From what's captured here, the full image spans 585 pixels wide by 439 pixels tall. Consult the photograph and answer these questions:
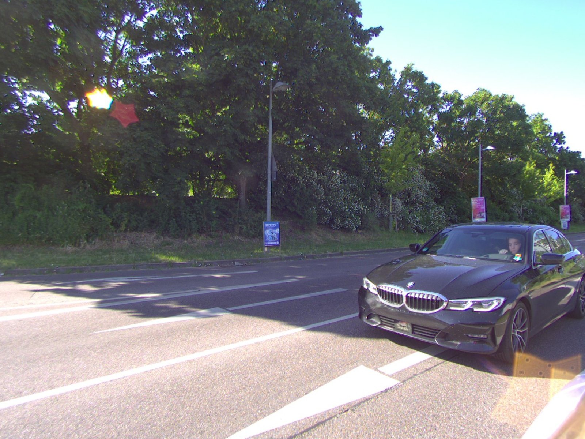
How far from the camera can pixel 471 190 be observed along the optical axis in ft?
114

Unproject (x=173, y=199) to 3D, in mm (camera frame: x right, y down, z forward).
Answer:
(-4458, -732, 13355)

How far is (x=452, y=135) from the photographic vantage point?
28553 mm

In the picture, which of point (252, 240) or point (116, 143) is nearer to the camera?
point (116, 143)

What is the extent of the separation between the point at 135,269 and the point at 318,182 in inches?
521

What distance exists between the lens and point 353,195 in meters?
22.2

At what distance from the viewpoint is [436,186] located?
99.2 ft

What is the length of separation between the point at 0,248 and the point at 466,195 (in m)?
30.8

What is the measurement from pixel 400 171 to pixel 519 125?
1277cm

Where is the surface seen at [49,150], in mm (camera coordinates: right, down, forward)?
(-10422, -2822, 15059)

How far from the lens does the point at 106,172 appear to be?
16.6 m

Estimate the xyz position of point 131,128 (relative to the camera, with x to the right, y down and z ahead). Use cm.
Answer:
(-540, -293, 1189)

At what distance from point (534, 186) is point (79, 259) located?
39.6 metres

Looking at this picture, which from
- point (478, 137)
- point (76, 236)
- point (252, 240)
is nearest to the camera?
point (76, 236)

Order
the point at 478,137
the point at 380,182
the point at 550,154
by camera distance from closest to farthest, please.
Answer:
1. the point at 380,182
2. the point at 478,137
3. the point at 550,154

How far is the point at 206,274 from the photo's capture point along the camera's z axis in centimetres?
940

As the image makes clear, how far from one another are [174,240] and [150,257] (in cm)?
268

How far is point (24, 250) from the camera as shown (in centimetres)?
1074

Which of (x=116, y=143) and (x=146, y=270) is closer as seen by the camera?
(x=146, y=270)

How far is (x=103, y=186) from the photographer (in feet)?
55.5

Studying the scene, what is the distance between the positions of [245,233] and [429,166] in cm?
2096

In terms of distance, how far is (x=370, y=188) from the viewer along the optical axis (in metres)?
25.1
